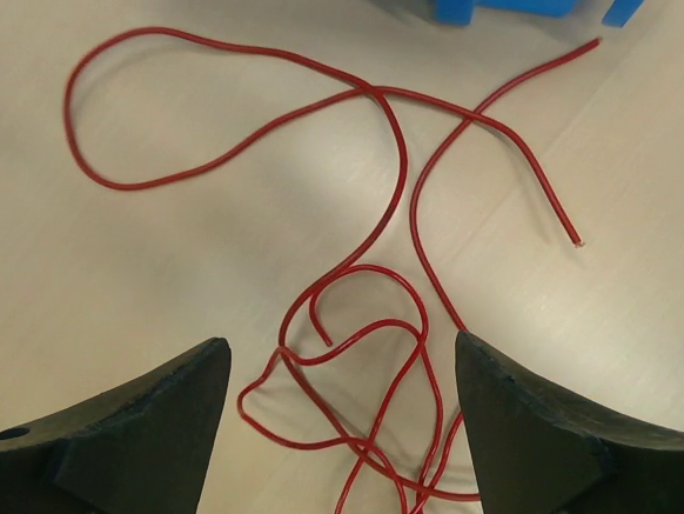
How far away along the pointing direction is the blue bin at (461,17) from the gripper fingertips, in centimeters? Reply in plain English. The gripper's remaining advance to be level with the blue bin at (461,17) is 13.3 centimeters.
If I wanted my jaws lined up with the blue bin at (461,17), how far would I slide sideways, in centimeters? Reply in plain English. Compared with the fingertips, the blue bin at (461,17) sits off to the side by 5.0 centimeters to the right.
